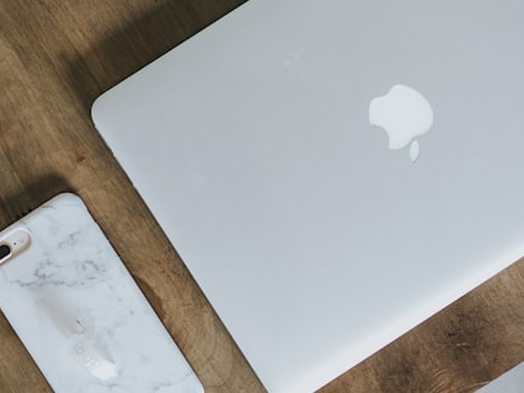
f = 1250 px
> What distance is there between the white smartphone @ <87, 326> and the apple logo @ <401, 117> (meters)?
Around 0.241 m
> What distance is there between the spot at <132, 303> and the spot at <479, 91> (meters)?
Around 0.260 m
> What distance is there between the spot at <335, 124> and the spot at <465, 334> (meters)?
Around 0.171 m
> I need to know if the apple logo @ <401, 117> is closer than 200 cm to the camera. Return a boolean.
True
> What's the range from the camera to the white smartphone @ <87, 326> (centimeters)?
Around 81.5 cm
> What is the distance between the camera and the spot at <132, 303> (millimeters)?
Around 818 mm
